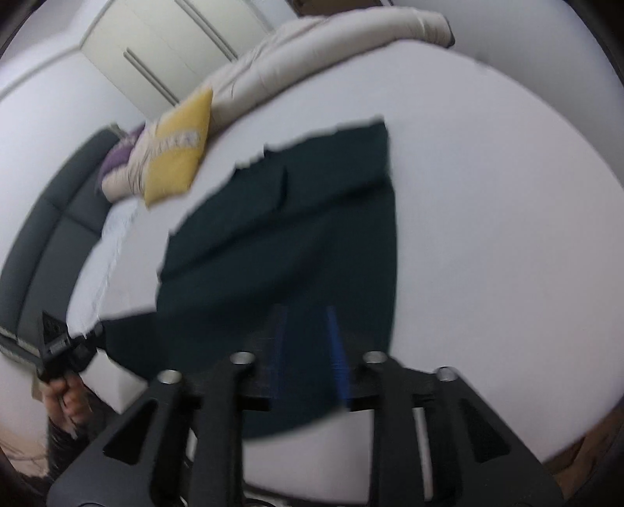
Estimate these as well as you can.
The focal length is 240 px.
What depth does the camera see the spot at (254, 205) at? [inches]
16.1
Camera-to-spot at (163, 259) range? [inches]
20.9
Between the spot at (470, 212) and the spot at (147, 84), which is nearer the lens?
spot at (470, 212)
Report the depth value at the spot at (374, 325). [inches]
8.5
